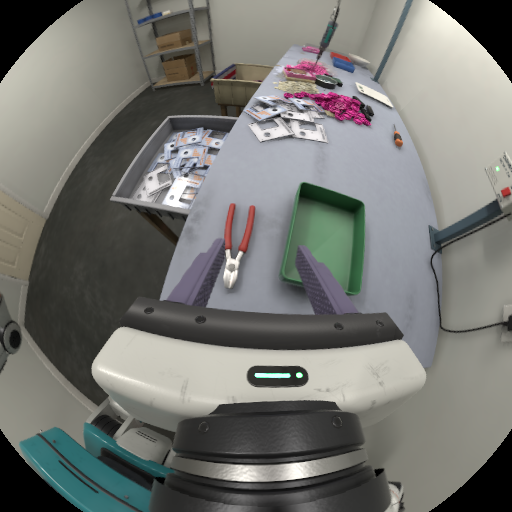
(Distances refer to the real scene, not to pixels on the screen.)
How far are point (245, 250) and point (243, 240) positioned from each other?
2.0cm

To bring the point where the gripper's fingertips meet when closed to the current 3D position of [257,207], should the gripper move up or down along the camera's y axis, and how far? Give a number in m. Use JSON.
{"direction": "up", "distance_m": 0.097}

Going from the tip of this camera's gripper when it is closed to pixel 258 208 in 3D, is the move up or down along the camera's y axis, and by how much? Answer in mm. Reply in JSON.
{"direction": "up", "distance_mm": 95}

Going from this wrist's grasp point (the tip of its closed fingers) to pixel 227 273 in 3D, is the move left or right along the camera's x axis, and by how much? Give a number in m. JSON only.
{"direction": "left", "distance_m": 0.057}

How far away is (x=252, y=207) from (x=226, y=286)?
0.164 metres

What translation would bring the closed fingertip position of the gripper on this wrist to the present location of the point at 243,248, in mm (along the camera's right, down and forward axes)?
(-29, -9, 134)

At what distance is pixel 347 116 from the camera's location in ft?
1.606

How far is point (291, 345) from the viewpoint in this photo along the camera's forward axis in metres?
0.062

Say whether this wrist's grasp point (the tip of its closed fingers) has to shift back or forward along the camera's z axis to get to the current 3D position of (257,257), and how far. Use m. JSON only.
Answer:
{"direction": "forward", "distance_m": 0.146}

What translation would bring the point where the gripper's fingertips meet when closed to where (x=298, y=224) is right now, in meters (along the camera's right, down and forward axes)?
(0.082, -0.060, 0.164)

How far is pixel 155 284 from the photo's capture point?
106.3 centimetres

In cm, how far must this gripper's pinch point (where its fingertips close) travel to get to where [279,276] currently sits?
13.3

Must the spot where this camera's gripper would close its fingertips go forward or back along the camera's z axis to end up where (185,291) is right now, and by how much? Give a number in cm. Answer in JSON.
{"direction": "back", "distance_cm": 10.5}

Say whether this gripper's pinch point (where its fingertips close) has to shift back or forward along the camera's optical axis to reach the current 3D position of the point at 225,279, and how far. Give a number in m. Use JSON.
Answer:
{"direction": "forward", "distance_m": 0.120}

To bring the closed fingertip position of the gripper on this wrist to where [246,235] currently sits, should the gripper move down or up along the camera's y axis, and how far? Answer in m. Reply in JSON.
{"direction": "up", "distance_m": 0.034}

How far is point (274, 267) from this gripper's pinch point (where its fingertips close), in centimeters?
14.8

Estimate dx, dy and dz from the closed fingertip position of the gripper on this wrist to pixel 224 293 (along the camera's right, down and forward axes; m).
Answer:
(-0.064, 0.074, 0.127)

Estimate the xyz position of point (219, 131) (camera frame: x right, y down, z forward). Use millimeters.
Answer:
(-136, -465, 579)

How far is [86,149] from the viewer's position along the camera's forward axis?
1.430 m
